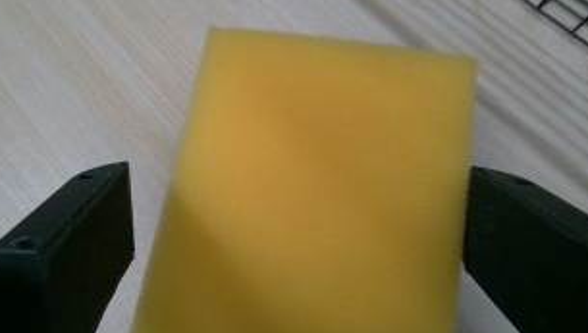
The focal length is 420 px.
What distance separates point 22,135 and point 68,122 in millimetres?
17

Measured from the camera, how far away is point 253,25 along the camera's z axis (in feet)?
0.48

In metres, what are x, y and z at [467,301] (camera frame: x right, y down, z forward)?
(0.047, 0.037, 0.121)

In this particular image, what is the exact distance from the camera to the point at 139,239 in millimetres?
128

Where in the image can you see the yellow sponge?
[309, 212]

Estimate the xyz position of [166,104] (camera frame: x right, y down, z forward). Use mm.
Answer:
(-43, -21, 138)

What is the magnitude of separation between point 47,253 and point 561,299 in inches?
3.11

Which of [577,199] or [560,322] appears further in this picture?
[577,199]

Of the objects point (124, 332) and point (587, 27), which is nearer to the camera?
point (124, 332)

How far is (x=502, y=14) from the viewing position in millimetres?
144

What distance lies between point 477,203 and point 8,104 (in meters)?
0.15

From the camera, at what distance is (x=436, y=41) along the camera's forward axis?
14.2 cm

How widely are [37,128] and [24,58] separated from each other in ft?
0.10

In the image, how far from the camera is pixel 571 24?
14.2cm

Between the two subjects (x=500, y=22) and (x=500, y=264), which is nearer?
(x=500, y=264)

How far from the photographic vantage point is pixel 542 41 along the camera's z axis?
0.462ft

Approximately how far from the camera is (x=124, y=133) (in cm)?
13.6

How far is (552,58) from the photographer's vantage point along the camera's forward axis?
0.14 metres
